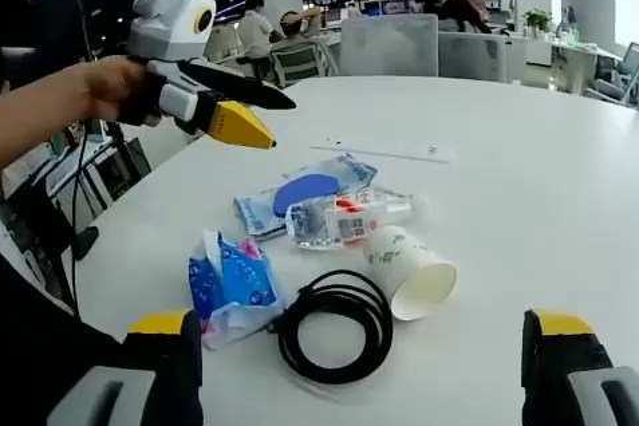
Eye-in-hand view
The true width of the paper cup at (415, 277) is six centimetres.
